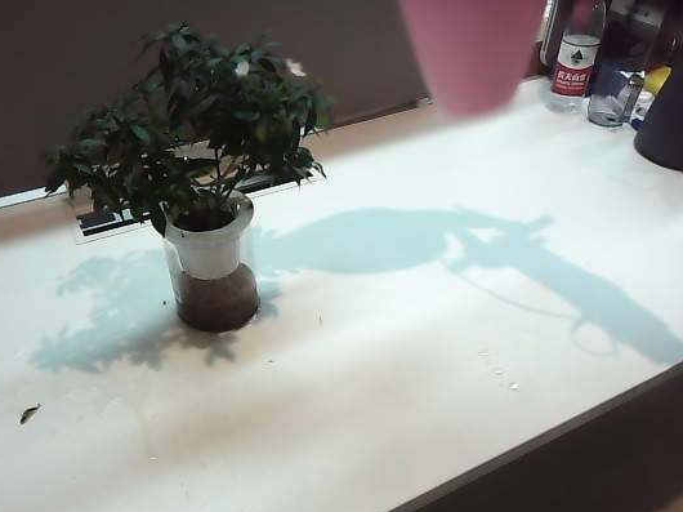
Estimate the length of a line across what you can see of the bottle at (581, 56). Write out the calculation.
Actual span ≈ 6.4 cm
Endpoints: (559, 49), (594, 60)
Apparent span = √((594 - 559)² + (60 - 49)²) = 37 px
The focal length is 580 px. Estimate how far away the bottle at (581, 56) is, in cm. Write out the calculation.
Depth = focal length · actual span / apparent span = 580 · 6.4 / 37 = 100.3 cm
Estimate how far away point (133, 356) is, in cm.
67.1
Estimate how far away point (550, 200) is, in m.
0.913
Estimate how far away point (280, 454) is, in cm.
57.1
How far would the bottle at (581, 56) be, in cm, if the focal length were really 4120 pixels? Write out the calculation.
Depth = focal length · actual span / apparent span = 4120 · 6.4 / 37 = 712.6 cm
